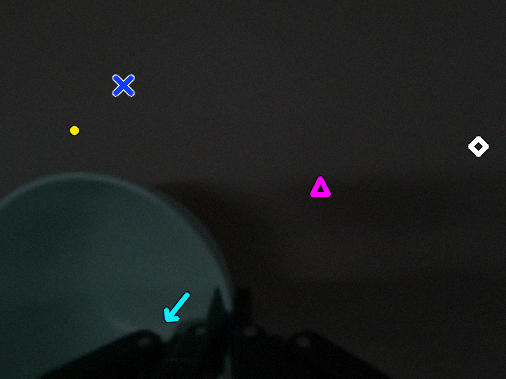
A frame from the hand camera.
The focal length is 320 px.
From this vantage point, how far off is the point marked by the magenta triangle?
181 mm
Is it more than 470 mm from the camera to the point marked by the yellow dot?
no
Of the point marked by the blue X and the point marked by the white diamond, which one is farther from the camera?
the point marked by the blue X
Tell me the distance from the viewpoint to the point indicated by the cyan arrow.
196 mm
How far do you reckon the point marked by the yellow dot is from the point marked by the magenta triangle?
162 mm
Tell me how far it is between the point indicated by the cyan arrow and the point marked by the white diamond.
201 mm
